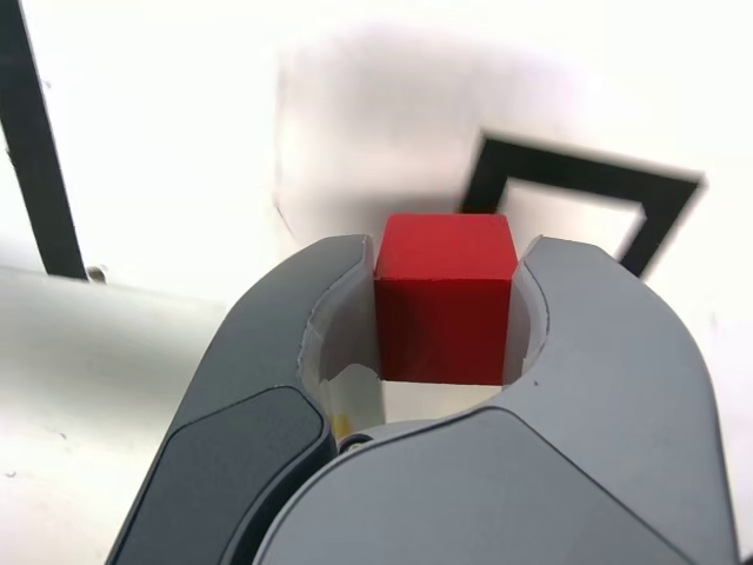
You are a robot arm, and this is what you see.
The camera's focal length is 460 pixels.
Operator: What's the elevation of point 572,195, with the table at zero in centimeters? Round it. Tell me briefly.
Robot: Its height is 0 centimetres.
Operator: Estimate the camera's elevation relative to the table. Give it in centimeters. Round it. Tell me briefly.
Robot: It's 18 centimetres up.
